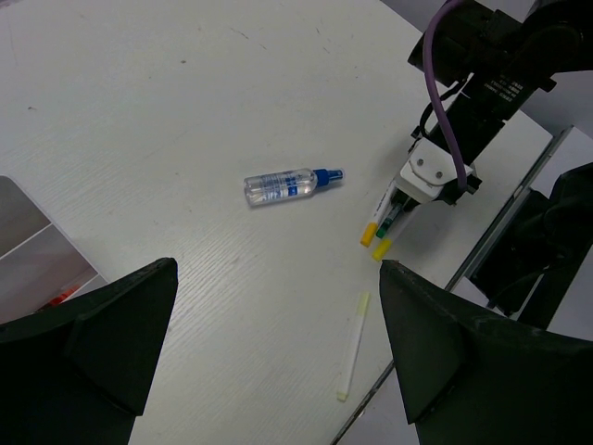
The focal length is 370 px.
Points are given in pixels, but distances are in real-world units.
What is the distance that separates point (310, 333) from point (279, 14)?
0.514 m

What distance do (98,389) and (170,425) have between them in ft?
1.019

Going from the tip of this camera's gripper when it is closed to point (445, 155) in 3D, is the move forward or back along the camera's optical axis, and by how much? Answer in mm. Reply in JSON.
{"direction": "forward", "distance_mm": 173}

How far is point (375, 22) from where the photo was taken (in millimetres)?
643

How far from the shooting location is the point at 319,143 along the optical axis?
51.6cm

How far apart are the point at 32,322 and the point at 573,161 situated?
0.748 m

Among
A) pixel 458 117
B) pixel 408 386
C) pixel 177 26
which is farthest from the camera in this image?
pixel 177 26

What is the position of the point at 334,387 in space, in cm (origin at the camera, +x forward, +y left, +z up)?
(39.4, -4.8, -17.5)

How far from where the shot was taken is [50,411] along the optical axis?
7.3 cm

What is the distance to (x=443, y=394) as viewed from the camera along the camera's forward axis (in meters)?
0.087

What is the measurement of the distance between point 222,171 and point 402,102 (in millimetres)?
314

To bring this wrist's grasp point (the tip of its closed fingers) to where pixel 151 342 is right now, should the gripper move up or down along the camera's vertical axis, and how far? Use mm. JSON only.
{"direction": "down", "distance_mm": 23}

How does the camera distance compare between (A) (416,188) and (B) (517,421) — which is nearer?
(B) (517,421)

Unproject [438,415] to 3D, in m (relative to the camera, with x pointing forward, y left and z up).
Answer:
(0.090, -0.037, -0.047)

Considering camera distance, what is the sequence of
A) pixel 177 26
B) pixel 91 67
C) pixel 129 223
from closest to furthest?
pixel 129 223
pixel 91 67
pixel 177 26

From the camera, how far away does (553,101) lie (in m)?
0.623

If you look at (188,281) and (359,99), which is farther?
(359,99)

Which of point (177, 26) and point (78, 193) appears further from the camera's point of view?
point (177, 26)

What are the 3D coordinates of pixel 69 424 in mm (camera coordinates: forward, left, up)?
(80, 49, -44)

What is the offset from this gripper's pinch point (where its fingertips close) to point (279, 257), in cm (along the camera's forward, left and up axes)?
(28.9, 0.7, -2.1)

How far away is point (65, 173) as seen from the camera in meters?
0.428

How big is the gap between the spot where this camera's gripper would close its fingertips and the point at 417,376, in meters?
0.067

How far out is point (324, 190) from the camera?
0.487m

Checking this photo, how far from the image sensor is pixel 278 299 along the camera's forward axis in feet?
1.374

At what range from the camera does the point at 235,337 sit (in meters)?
0.394

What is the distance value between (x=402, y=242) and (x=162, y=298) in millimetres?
398

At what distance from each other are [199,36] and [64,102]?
0.219 m
